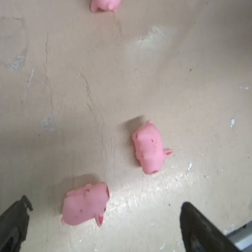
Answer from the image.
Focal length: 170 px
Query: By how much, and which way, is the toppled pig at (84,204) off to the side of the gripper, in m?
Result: 0.016m left.
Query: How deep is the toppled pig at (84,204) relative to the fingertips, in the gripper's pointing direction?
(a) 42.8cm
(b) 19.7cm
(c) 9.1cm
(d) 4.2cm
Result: d
